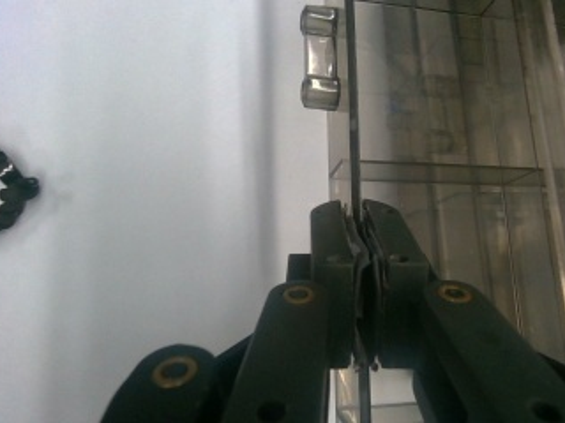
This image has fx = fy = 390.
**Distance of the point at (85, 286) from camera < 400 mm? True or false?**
true

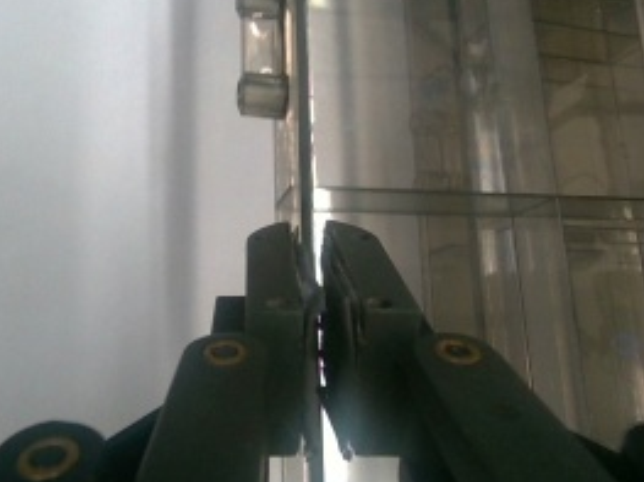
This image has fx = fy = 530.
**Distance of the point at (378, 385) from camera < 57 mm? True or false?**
false

